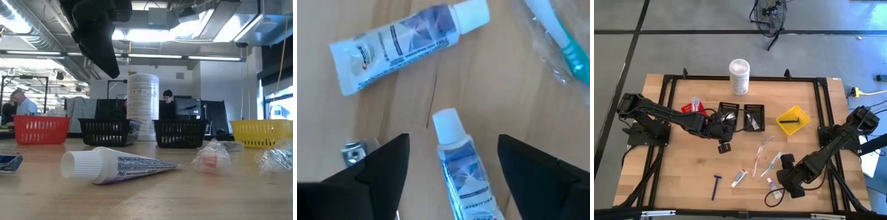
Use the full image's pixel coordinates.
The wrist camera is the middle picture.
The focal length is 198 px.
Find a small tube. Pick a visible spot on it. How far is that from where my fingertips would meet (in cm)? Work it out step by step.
Where the fingertips would meet: pixel (456, 142), depth ~ 10.9 cm
Small tube: pixel (460, 162), depth ~ 11.8 cm
Forward = object depth - fingertip depth = 11.8 - 10.9 = 0.9 cm
Right of the fingertips ~ 0.3 cm
Down from the fingertips ~ 1.3 cm
Total distance = sqrt(forward**2 + right**2 + down**2) = sqrt(0.9**2 + 0.3**2 + 1.3**2) = 1.6 cm
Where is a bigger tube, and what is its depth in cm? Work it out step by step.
Pixel: (407, 39)
Opposite edges: (336, 70), (489, 14)
Apparent span = sqrt((489 - 336)**2 + (70 - 14)**2) = 163 px
Real span ~ 9.9 cm
Distance = focal length * real span / apparent span = 198 * 9.9 / 163 = 12.0 cm
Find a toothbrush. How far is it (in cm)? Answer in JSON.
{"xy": [575, 61], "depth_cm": 11.6}
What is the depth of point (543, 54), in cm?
12.5
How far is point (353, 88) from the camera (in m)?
0.125
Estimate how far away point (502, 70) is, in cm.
12.8
